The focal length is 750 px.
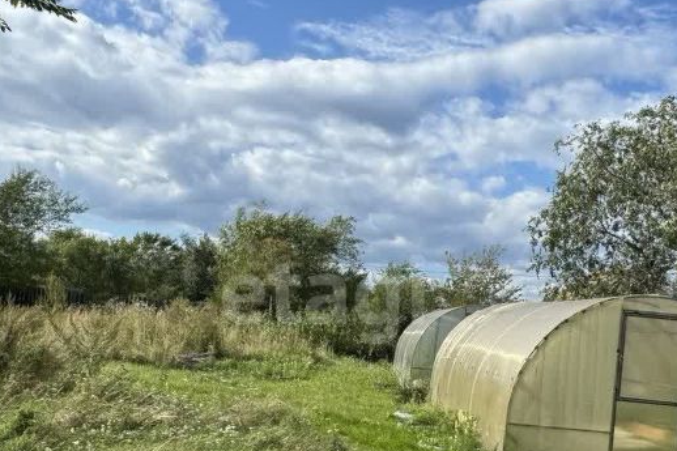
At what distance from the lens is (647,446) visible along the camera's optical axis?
887 centimetres

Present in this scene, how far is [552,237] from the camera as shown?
986 inches

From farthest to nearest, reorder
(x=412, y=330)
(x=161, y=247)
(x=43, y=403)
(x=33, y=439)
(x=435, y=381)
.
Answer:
(x=161, y=247), (x=412, y=330), (x=435, y=381), (x=43, y=403), (x=33, y=439)

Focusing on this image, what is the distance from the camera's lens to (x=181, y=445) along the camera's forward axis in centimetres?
651

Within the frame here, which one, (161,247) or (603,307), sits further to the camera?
(161,247)

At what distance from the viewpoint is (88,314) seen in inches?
743

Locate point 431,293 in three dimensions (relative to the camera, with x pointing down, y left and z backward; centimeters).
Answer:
(256, -346, -2767)

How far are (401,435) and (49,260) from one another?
26.6 m

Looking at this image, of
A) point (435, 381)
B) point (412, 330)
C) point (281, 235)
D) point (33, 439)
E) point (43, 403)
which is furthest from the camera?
point (281, 235)

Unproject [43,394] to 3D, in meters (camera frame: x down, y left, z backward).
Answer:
(2.08, 3.63, -8.98)

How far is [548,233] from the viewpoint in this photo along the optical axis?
82.5ft

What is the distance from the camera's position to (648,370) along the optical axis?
9021 mm

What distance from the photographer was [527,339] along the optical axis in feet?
31.4

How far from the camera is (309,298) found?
99.1 ft

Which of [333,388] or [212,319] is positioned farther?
[212,319]

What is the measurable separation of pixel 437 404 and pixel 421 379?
392cm

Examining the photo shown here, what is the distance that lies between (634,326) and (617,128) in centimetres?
1639

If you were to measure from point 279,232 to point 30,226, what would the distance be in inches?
421

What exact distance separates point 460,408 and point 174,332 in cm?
943

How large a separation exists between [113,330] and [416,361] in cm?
746

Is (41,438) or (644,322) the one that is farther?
(644,322)

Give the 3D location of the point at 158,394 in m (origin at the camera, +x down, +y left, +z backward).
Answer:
(2.28, 2.42, -9.85)

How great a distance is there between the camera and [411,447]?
943cm
